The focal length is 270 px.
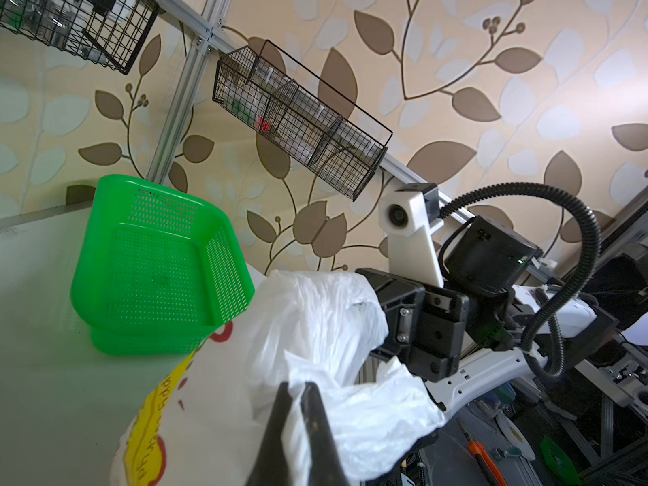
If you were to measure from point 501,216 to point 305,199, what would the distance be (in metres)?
0.482

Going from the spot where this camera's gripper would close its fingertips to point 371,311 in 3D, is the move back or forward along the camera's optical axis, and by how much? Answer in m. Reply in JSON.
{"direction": "forward", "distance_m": 0.070}

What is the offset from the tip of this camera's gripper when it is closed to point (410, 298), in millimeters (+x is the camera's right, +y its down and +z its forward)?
(82, -5, 148)

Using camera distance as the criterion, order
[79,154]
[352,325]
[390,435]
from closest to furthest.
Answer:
1. [390,435]
2. [352,325]
3. [79,154]

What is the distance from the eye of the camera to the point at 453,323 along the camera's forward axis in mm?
241

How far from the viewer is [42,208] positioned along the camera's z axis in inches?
18.43

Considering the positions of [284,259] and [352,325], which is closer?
[352,325]

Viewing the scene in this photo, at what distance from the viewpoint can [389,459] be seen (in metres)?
0.113

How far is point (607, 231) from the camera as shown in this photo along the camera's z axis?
0.680m

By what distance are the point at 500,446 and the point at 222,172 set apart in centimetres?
103.4

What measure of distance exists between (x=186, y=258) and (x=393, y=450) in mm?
582

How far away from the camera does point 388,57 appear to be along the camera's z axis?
2.028ft

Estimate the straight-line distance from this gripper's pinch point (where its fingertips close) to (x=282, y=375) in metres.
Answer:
0.015

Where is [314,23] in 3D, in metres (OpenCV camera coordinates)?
(-0.025, -0.463, 0.608)

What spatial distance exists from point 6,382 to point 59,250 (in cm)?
22.5

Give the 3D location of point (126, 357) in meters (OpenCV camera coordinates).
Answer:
(-0.286, 0.154, 0.365)

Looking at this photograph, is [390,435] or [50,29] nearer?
[390,435]

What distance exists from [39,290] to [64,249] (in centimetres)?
9.5

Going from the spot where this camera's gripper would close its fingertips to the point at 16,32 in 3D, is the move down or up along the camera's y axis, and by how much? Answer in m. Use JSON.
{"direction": "up", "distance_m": 0.213}

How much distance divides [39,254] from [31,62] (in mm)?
267

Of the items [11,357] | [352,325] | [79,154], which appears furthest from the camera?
[79,154]

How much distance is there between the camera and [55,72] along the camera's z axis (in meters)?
0.381

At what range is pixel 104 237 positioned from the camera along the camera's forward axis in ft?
1.488

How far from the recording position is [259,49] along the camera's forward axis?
0.629 m

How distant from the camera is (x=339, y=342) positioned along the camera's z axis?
0.459ft

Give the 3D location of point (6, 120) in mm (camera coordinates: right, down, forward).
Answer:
(-465, -167, 351)

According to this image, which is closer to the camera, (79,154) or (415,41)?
(79,154)
